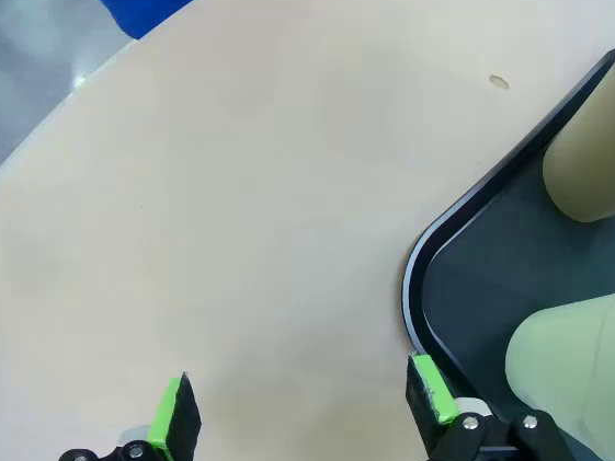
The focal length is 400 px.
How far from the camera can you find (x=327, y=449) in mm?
208

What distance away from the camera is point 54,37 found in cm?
142.1

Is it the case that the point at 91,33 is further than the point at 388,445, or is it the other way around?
the point at 91,33

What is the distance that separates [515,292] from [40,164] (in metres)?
0.345

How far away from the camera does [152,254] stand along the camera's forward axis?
0.776 feet

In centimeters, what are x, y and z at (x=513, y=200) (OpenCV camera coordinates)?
(13.2, -1.9, 23.1)

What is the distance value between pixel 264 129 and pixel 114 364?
18.0 centimetres

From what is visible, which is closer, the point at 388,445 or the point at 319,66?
the point at 388,445

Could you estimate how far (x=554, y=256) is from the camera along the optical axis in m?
0.222

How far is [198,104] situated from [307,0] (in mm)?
121

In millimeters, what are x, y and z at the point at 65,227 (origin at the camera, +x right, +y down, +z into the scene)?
(-170, -3, 243)

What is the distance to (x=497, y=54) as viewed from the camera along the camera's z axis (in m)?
0.261

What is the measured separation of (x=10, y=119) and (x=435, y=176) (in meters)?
1.775

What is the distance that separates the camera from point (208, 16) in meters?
0.278

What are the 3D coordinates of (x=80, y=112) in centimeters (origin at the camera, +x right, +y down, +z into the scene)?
(-17.5, -9.2, 26.4)

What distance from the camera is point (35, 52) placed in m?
1.409

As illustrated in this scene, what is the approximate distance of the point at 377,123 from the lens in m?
0.249

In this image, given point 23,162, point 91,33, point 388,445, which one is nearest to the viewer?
point 388,445

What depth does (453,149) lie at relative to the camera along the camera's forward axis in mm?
244

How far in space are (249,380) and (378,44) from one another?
0.242 m

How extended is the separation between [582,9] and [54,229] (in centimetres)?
49.4

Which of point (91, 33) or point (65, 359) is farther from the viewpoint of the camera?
point (91, 33)

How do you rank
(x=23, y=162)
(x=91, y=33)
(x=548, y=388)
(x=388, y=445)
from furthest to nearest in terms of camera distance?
(x=91, y=33), (x=23, y=162), (x=388, y=445), (x=548, y=388)
